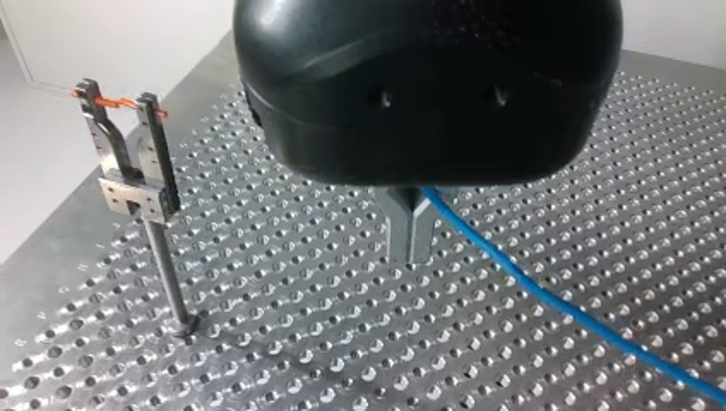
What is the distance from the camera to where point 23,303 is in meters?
0.33

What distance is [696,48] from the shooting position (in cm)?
87.7

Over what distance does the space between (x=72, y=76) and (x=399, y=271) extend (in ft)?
5.08

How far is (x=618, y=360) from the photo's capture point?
0.34 metres

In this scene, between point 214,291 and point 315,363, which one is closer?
point 315,363

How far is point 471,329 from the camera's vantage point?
346 mm

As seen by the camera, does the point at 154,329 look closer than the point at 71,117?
Yes

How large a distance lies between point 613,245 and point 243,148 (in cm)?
31.7

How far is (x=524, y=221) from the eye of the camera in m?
0.42

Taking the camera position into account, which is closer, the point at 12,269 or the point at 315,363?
the point at 315,363

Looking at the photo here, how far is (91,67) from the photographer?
150.5cm

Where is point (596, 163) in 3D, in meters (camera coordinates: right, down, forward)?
(0.211, -0.054, 0.483)

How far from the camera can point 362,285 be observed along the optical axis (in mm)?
364

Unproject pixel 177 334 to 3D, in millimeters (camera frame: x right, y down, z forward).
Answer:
(-119, 70, 323)

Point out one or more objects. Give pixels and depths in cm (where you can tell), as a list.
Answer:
- blue cable (529, 286)
- counter (283, 290): 35.4 cm

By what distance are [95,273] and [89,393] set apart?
8.7 cm

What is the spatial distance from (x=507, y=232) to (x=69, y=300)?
31.4 cm

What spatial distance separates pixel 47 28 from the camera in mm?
1439
